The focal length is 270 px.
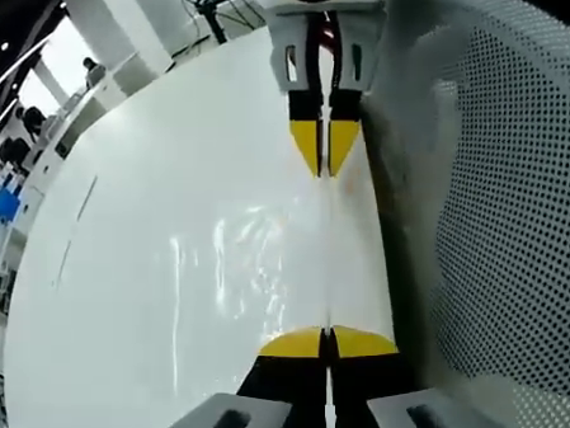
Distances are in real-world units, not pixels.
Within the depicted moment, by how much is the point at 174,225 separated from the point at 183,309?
11.0cm

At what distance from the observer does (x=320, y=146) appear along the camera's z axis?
208 millimetres

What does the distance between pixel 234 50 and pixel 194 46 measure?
4.67 meters

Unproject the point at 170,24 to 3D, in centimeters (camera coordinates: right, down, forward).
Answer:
(-222.5, -335.0, 367.7)

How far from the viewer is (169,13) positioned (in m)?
3.48

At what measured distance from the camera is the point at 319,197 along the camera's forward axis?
245 mm

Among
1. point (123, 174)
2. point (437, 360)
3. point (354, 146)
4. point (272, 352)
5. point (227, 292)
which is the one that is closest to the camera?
point (272, 352)

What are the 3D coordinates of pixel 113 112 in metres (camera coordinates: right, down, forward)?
(-0.702, -0.389, 0.862)

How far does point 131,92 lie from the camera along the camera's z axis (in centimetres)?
365.1

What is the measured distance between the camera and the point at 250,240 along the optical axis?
250 millimetres

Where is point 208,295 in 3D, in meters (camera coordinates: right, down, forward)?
(-0.072, 0.075, 0.236)

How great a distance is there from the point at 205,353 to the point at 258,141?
0.25 metres

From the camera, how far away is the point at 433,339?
0.15 m

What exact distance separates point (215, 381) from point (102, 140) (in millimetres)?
832

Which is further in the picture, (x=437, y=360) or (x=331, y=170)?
(x=331, y=170)

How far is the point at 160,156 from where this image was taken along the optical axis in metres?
0.42

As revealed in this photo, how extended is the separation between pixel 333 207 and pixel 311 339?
0.15m

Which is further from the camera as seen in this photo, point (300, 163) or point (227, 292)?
point (300, 163)

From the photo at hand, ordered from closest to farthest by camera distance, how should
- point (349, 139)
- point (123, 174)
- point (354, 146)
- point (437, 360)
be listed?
1. point (437, 360)
2. point (349, 139)
3. point (354, 146)
4. point (123, 174)

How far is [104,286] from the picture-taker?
0.31 metres

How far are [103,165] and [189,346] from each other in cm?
55.8

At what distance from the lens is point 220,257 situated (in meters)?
0.25

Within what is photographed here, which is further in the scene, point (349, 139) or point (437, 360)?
point (349, 139)
